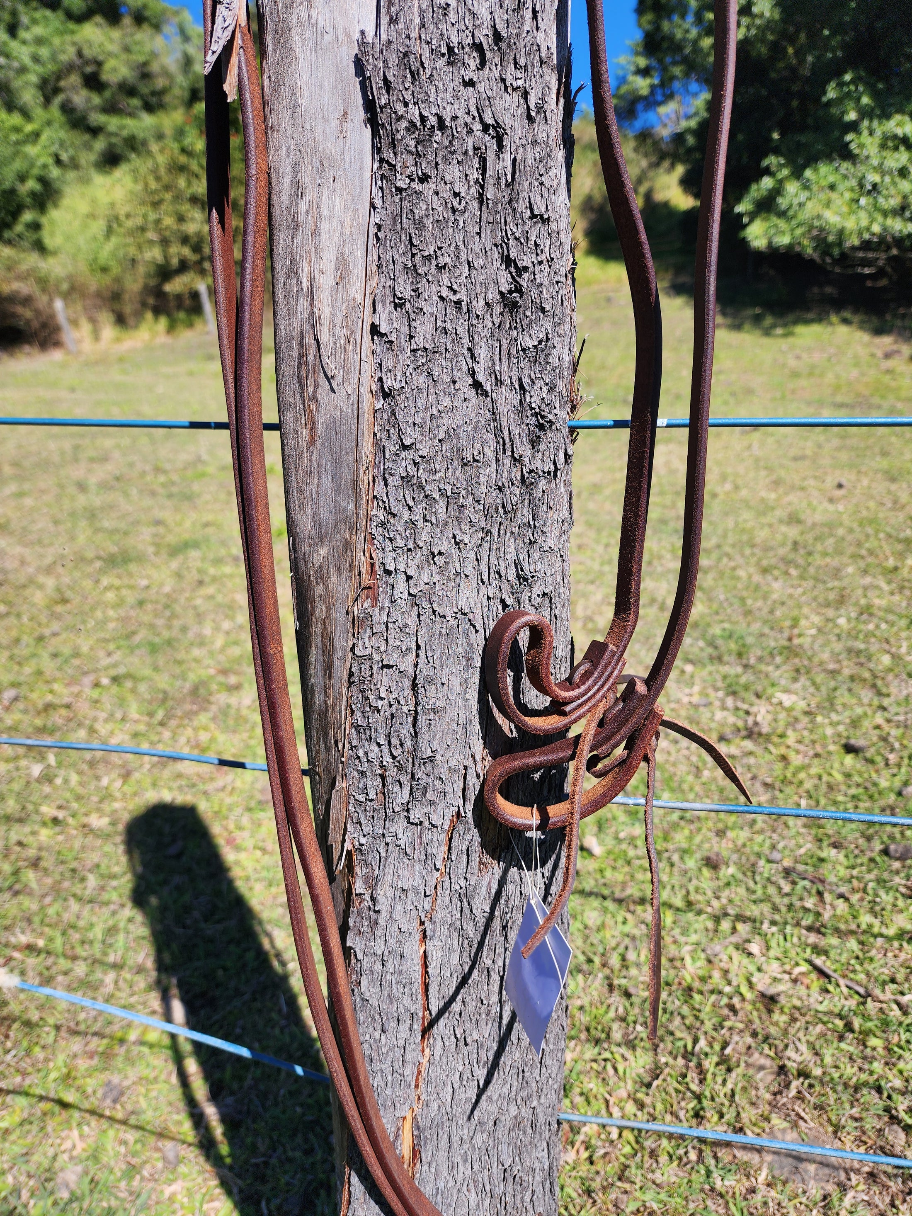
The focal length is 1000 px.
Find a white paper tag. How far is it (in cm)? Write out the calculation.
Location: (537, 974)
Opposite edges: (537, 1054), (538, 896)
Size in the image = √((538 - 537)² + (1054 - 896)²) = 158 px
True size ≈ 8.7 cm
Distance = focal length · true size / size in the image = 1000 · 8.7 / 158 = 55.1 cm
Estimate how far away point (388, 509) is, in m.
0.507
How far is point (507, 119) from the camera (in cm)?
45.9
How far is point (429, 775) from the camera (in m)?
0.543
